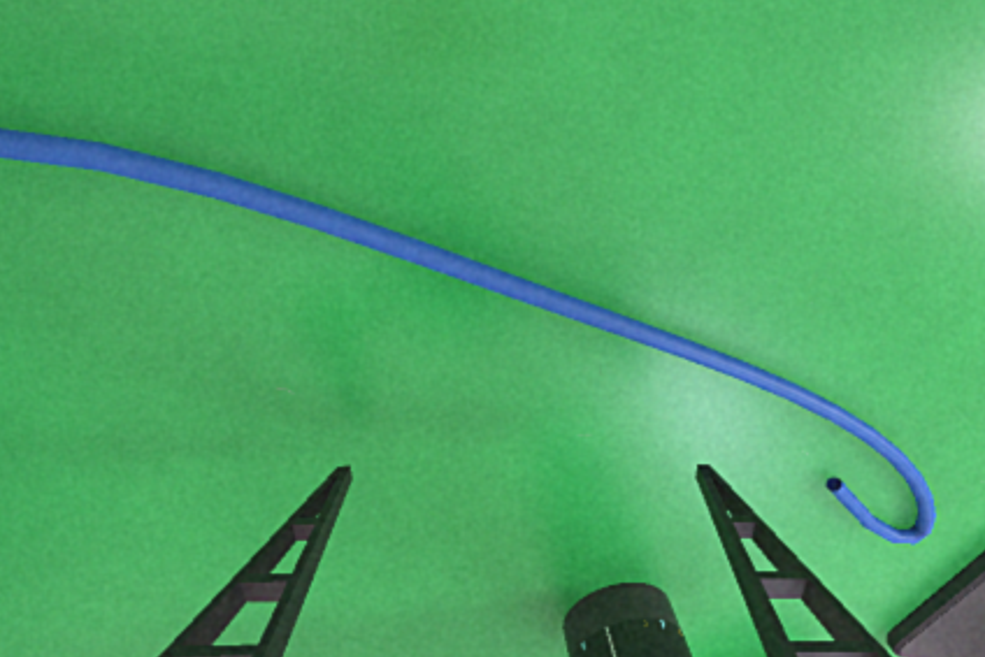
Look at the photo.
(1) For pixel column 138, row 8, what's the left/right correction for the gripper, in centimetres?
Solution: Left: 7.3 centimetres
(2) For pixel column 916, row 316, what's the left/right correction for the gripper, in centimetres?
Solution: Right: 12.3 centimetres
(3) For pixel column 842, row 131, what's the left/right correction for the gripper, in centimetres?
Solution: Right: 8.0 centimetres
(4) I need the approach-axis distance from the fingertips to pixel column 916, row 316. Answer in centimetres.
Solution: 3.5 centimetres
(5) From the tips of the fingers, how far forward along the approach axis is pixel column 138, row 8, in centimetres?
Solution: 0.5 centimetres
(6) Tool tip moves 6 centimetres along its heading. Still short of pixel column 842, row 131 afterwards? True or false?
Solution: False
